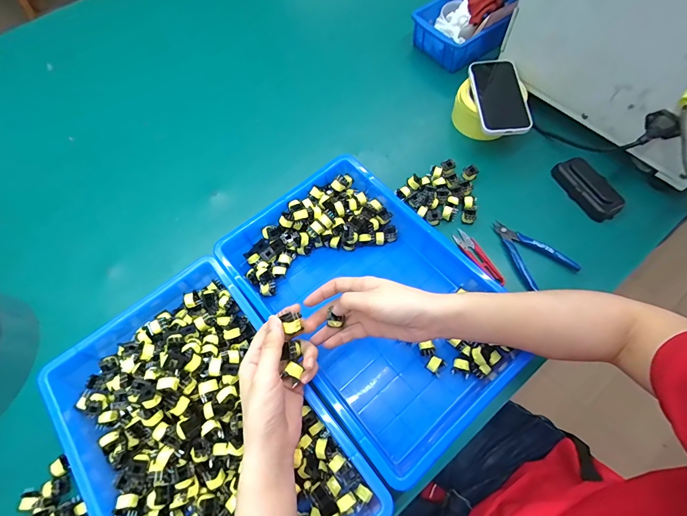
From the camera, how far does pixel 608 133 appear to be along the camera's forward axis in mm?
518

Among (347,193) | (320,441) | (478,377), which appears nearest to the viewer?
(320,441)

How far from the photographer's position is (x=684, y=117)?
1.354 ft

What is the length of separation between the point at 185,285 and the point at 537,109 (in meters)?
0.63

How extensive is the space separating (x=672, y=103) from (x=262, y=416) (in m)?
0.58

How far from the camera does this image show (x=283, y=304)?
492 millimetres

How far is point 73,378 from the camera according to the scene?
42.3 cm

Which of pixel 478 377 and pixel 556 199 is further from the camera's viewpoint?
pixel 556 199

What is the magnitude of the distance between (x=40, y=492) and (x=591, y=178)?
0.82 metres

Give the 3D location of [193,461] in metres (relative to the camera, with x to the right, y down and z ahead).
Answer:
(-0.156, 0.210, 0.349)

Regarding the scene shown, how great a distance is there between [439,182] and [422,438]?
36.2cm

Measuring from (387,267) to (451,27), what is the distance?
468 mm

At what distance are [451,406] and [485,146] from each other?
468 millimetres

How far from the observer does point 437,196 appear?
520 millimetres

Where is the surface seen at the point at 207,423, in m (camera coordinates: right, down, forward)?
(-0.141, 0.172, 0.351)

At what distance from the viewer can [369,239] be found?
1.624 ft

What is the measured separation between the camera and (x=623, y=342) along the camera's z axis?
1.107 feet

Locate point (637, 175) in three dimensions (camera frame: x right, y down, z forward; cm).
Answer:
(45.7, -12.8, 52.5)

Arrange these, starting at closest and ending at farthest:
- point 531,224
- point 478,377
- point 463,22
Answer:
point 478,377
point 463,22
point 531,224

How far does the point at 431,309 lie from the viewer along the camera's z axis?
12.83 inches

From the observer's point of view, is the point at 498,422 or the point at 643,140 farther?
the point at 498,422

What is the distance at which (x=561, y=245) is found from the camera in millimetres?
704

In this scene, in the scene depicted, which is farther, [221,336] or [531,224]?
[531,224]
